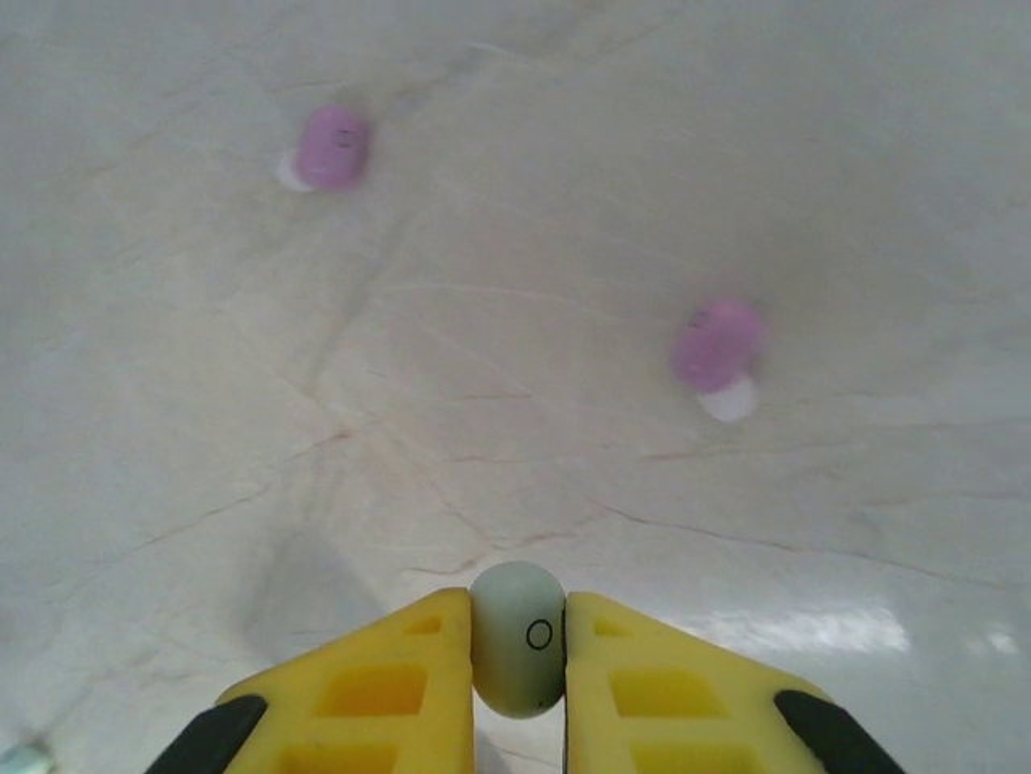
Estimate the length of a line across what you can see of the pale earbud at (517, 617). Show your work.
True size ≈ 2.1 cm
Endpoints: (517, 561), (517, 718)
Size in pixels = 718 − 561 = 157 px
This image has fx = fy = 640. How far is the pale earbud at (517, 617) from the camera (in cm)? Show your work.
Distance = focal length × true size / size in pixels = 640 × 2.1 / 157 = 8.6 cm
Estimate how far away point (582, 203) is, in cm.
15.5
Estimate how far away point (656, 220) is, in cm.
14.9
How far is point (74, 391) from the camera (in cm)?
23.2
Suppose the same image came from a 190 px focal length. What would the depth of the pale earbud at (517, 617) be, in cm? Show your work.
Distance = focal length × true size / size in pixels = 190 × 2.1 / 157 = 2.5 cm
